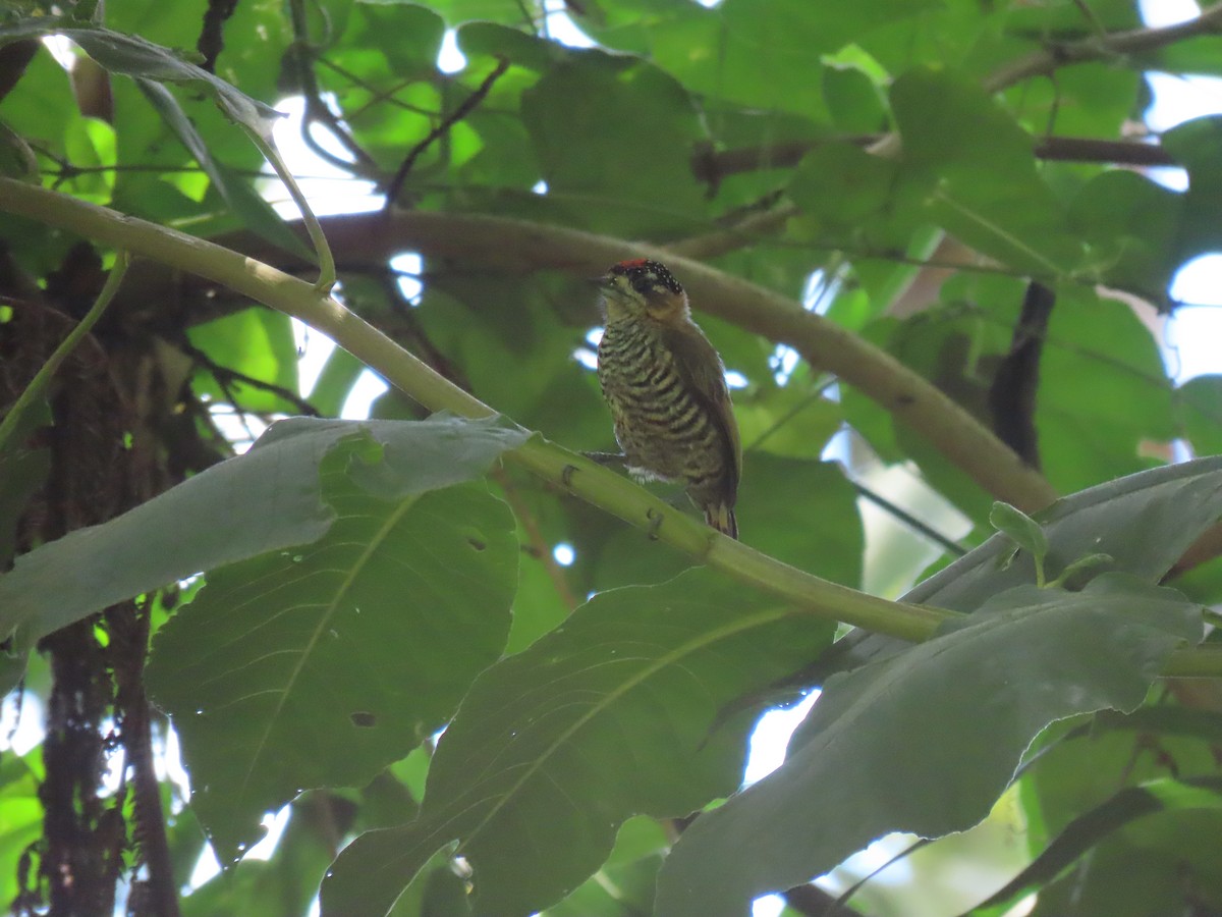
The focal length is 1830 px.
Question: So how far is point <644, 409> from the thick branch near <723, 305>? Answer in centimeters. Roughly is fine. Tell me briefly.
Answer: Point <644, 409> and the thick branch near <723, 305> are 11 cm apart.

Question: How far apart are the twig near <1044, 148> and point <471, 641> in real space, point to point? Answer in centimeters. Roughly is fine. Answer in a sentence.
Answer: The real-world distance between the twig near <1044, 148> and point <471, 641> is approximately 31 cm.

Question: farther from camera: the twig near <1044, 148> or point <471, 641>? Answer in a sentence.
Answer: Of the twig near <1044, 148> and point <471, 641>, the one with the larger depth is the twig near <1044, 148>.

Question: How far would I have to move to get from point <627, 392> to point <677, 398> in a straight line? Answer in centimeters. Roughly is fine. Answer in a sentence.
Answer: The actual distance between point <627, 392> and point <677, 398> is close to 2 cm.

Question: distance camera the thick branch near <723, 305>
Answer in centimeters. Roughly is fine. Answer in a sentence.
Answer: The image puts the thick branch near <723, 305> at a depth of 58 cm.

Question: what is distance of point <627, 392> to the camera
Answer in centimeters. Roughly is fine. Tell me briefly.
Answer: The z-distance from the camera to point <627, 392> is 67 cm.

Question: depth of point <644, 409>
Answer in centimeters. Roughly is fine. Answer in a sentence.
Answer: Relative to the camera, point <644, 409> sits at a depth of 68 cm.

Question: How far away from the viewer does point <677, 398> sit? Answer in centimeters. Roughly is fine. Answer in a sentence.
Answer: In this image, the depth of point <677, 398> is roughly 68 cm.

